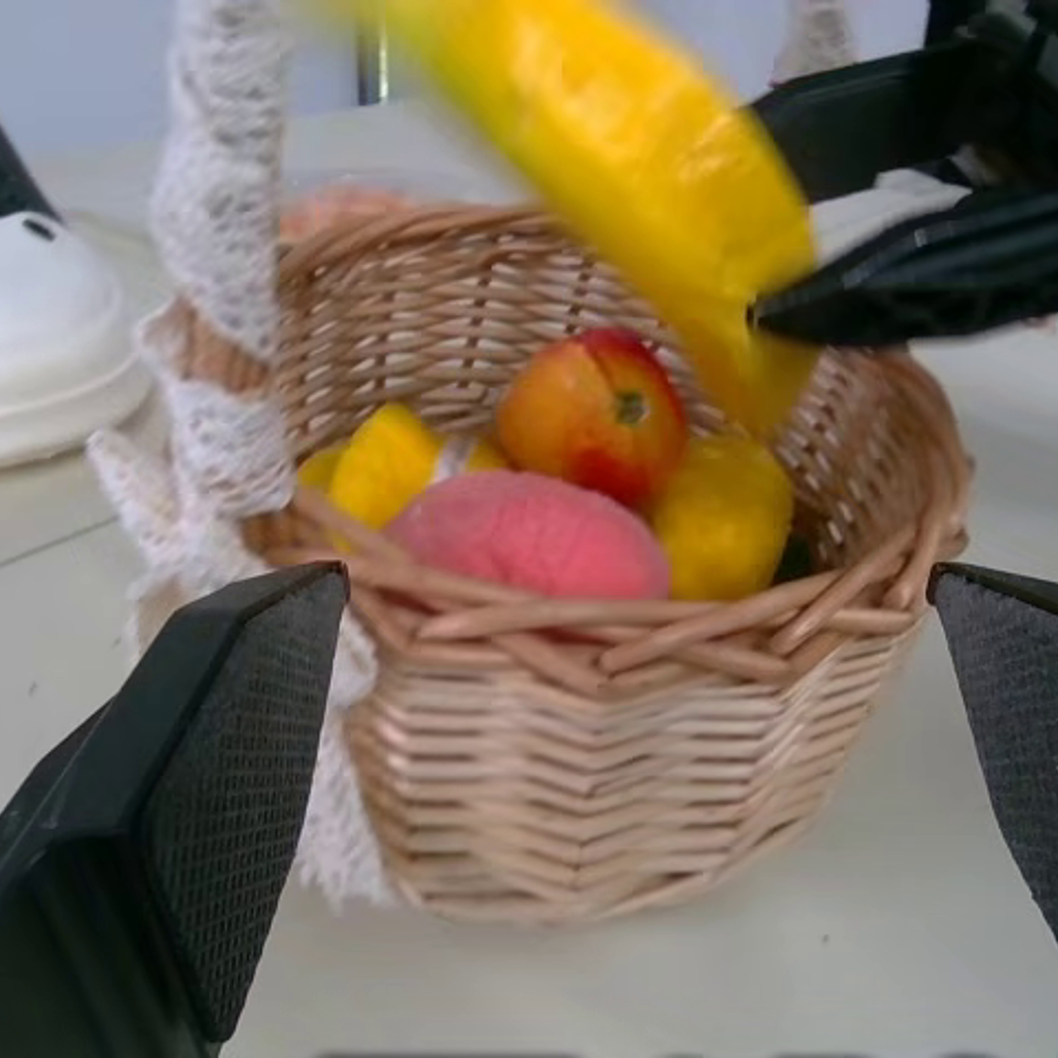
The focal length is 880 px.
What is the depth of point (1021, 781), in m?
0.085
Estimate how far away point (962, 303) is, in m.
0.153
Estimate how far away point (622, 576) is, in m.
0.179
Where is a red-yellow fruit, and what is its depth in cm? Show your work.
Position in the image: (598, 406)
Opposite edges: (515, 380), (688, 441)
Apparent span = √((688 − 515)² + (441 − 380)²) = 183 px
Physical span ≈ 5.1 cm
Distance = focal length × physical span / apparent span = 880 × 5.1 / 183 = 24.5 cm
